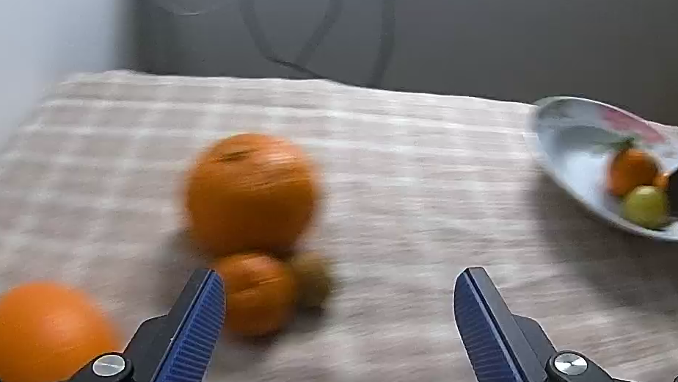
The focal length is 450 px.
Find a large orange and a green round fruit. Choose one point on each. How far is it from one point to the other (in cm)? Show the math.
Large orange: pixel (252, 192), depth: about 20.3 cm
Green round fruit: pixel (643, 205), depth: about 25.4 cm
Offset in the image plane: about 24.6 cm
Depth offset = 25.4 - 20.3 = 5.1 cm
Total distance = sqrt(offset in the image plane^2 + depth offset^2) = sqrt(24.6^2 + 5.1^2) = 25.1 cm
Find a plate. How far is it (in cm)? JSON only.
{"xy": [574, 136], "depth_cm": 34.2}
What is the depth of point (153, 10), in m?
0.604
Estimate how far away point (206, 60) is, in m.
0.644
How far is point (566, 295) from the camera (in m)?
0.226
